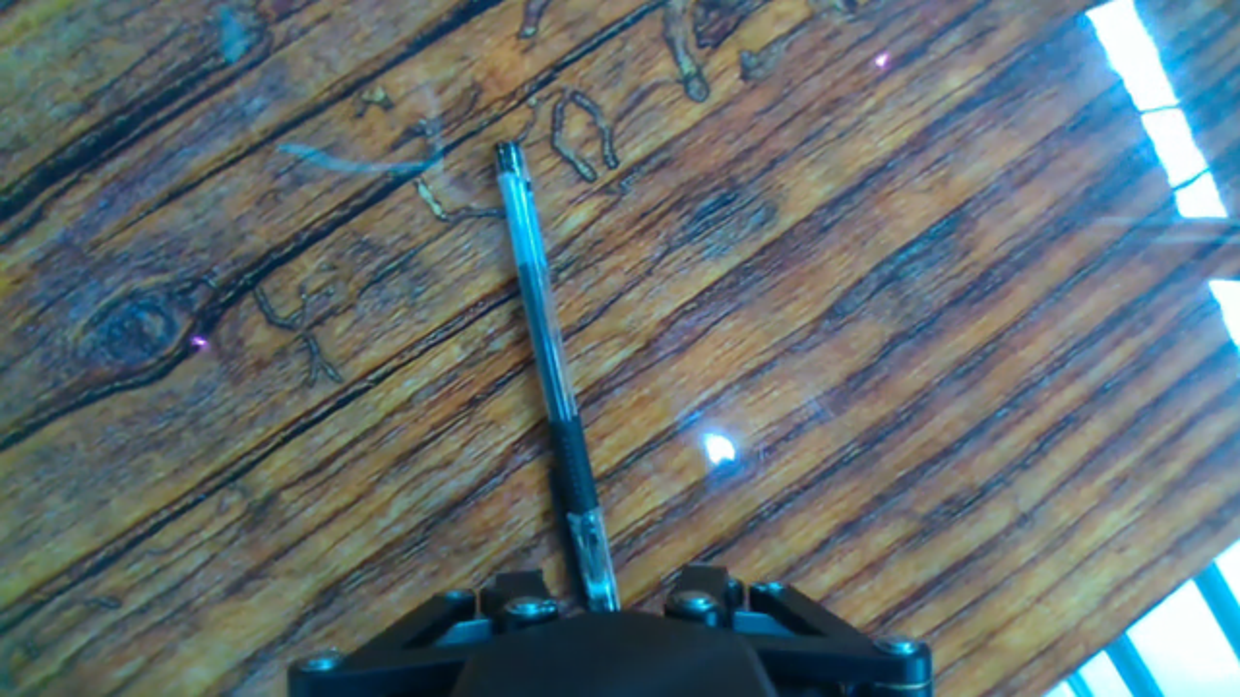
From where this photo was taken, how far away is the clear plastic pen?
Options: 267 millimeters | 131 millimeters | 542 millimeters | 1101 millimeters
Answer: 267 millimeters
